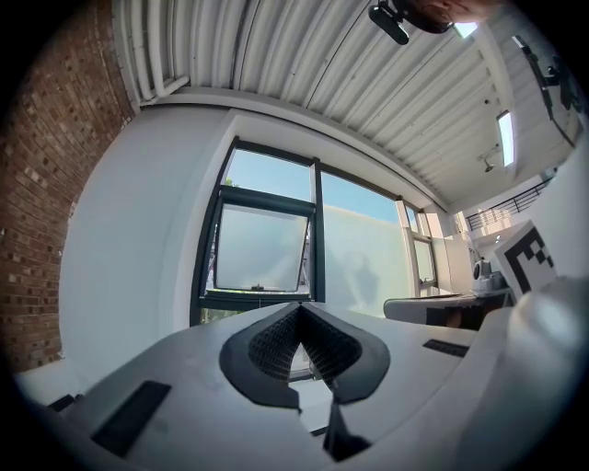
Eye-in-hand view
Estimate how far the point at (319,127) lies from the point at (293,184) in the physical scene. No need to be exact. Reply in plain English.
Straight line: 2 feet.
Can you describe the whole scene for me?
This is a wide, fisheye view of a bright indoor space with a corrugated white ceiling, a brick wall on the left and dark-framed windows in the middle. A gripper with black ribbed fingers and a pale body fills the lower part of the view. On the right there is a black-and-white patterned marker, with a railing farther back.
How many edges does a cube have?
12 edges
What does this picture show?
It shows a fisheye view over a gripper with black fingers, facing large dark-framed windows in a room with white walls and a brick wall.
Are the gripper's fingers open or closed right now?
Closed or nearly closed at the tips
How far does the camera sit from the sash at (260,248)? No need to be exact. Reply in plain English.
Close to 4 feet.
